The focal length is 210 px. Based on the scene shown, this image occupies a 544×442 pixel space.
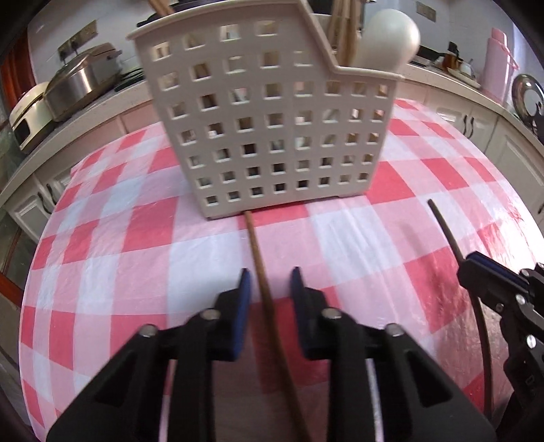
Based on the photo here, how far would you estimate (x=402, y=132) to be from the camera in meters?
0.248

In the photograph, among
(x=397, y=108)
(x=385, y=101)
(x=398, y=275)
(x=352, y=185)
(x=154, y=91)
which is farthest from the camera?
(x=397, y=108)

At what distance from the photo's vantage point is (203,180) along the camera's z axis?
13.5 centimetres

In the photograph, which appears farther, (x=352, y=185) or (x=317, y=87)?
(x=352, y=185)

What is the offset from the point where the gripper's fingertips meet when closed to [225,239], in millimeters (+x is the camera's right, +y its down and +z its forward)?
(-34, -23, 24)

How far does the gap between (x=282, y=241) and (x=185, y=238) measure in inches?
3.05

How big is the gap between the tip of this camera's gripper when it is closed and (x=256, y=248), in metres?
0.025

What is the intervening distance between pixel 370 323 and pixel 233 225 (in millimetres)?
121

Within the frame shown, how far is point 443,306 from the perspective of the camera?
4.05 inches

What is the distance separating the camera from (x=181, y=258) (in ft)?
0.481

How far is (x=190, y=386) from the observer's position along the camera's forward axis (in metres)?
0.044

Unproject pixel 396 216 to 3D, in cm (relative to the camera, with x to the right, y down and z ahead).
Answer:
(10.6, -0.6, 15.5)

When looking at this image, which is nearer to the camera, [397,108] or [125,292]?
[125,292]

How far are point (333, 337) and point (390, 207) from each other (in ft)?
0.445

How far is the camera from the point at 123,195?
20.4 cm

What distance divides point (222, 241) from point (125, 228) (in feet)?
0.355

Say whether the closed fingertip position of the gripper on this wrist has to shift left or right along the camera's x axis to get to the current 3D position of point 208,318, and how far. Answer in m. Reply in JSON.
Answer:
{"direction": "left", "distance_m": 0.025}

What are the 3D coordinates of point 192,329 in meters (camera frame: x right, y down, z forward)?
(-0.030, 0.040, 0.069)

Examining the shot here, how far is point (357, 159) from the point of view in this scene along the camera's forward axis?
0.449ft

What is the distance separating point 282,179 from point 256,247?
0.050 m

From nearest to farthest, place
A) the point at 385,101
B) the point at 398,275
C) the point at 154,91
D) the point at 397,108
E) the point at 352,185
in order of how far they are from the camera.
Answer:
the point at 154,91 < the point at 385,101 < the point at 398,275 < the point at 352,185 < the point at 397,108

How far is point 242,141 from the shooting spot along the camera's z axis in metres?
0.116

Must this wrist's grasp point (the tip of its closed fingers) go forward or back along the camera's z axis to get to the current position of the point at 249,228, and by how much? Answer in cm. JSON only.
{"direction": "forward", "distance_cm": 2.5}

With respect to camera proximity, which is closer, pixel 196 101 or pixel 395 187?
pixel 196 101

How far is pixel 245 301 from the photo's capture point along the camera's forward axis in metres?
0.098

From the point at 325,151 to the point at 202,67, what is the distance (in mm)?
91

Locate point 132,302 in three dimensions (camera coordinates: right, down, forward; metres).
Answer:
(-0.104, 0.059, 0.125)
